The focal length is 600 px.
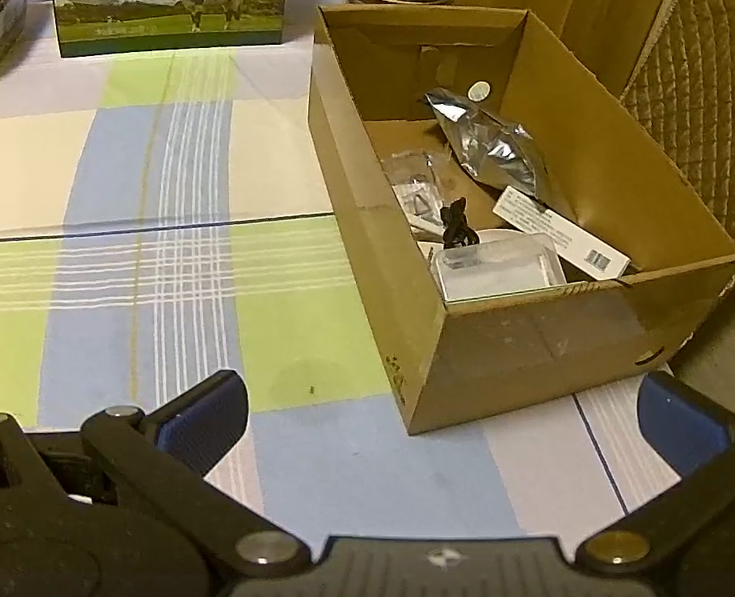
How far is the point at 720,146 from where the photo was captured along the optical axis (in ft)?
2.51

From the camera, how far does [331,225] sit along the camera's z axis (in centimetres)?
48.9

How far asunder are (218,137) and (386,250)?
276mm

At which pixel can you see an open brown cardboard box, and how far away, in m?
(535, 354), 0.331 m

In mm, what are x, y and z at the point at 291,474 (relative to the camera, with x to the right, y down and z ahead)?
(-48, 107, 351)

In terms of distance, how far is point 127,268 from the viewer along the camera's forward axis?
1.428 ft

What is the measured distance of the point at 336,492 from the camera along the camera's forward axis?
0.35 m

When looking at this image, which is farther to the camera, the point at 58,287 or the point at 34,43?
the point at 34,43

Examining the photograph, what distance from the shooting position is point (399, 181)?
48.0 cm

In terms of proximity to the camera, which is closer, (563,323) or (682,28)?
(563,323)

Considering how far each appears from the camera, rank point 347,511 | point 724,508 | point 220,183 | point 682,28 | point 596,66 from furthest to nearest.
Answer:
point 596,66
point 682,28
point 220,183
point 347,511
point 724,508

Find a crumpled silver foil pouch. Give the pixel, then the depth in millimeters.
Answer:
(496, 146), 489 millimeters

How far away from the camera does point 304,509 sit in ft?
1.11

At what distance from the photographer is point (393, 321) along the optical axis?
1.193 ft

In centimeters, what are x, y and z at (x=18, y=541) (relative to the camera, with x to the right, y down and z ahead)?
(-4.3, 3.0, 5.9)

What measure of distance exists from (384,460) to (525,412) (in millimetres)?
103

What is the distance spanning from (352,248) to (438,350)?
165 millimetres

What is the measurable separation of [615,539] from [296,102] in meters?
0.58

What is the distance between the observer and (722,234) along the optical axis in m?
0.34
